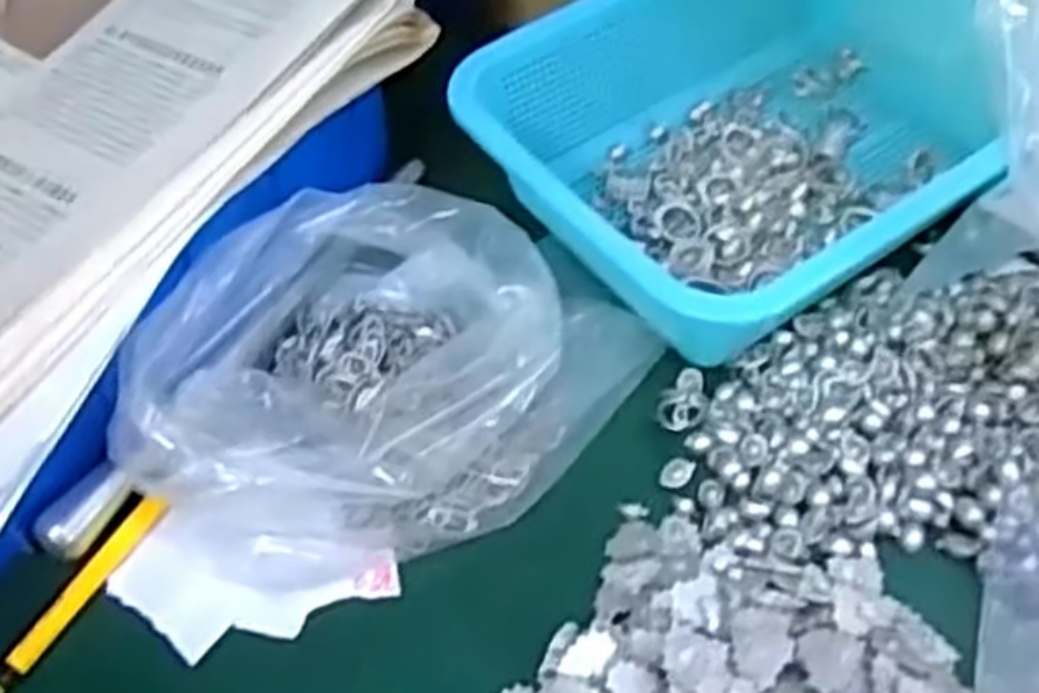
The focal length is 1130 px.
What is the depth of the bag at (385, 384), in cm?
44.0
